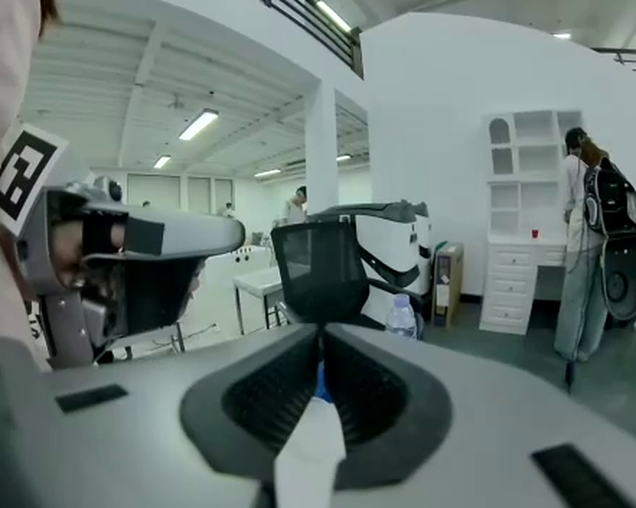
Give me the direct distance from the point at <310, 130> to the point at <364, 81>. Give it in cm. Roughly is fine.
approximately 135 centimeters

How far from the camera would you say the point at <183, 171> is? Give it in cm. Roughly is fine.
approximately 488 centimeters

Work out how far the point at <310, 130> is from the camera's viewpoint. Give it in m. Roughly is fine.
approximately 1.84 meters

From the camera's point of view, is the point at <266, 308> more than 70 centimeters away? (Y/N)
Y

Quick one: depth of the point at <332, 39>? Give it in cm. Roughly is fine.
approximately 195 centimeters

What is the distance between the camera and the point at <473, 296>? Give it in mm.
approximately 1991 millimeters

